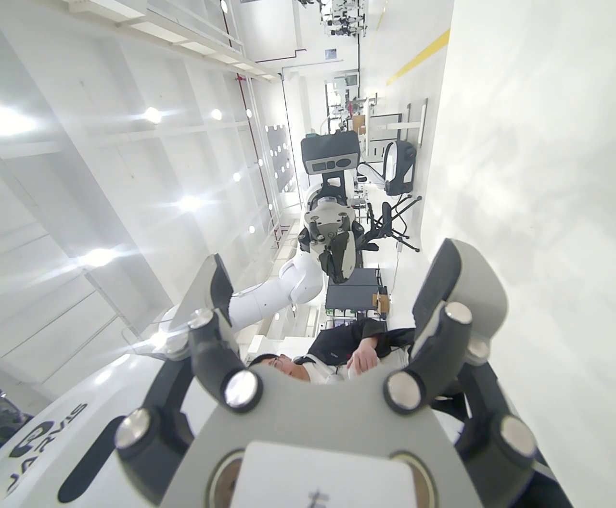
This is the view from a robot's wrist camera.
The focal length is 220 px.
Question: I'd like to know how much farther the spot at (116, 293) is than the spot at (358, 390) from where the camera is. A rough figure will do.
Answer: Close to 3568 millimetres.

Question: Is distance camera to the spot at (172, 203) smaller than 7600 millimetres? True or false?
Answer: True

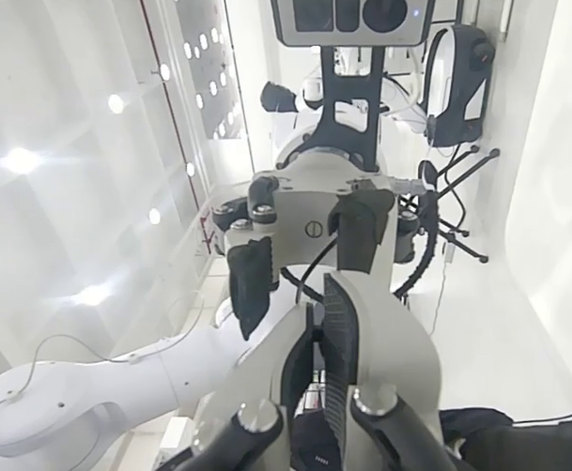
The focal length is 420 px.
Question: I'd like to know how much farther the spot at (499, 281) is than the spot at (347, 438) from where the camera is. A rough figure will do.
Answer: Close to 2303 millimetres.

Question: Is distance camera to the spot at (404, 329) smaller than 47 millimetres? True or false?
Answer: False

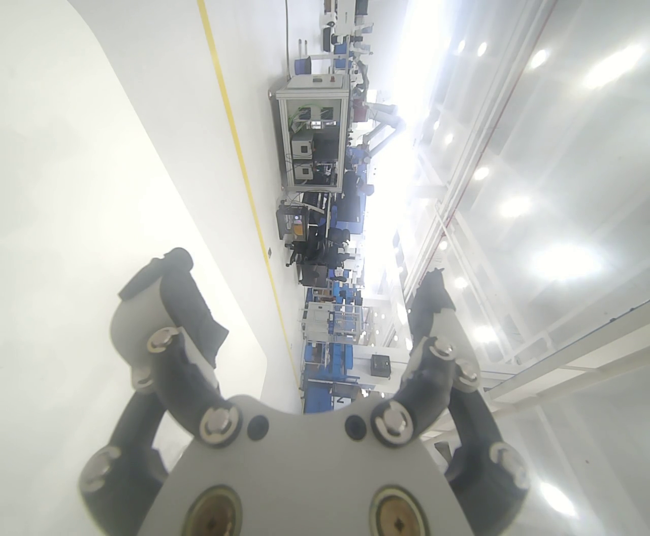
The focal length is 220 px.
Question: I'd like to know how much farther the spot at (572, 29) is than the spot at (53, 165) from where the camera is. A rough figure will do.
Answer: Close to 1951 millimetres.

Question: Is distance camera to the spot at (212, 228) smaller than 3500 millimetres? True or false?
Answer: True

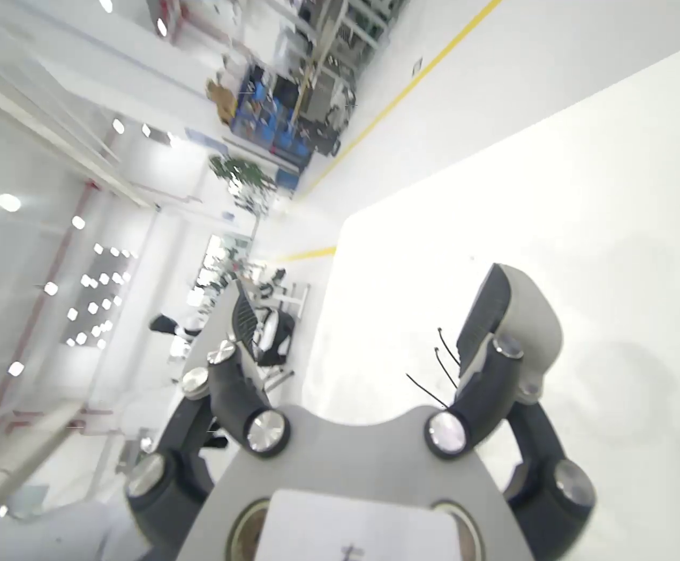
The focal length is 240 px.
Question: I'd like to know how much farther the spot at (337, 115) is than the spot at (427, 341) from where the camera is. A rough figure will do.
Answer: Close to 3261 millimetres.

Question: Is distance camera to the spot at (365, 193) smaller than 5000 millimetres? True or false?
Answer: True

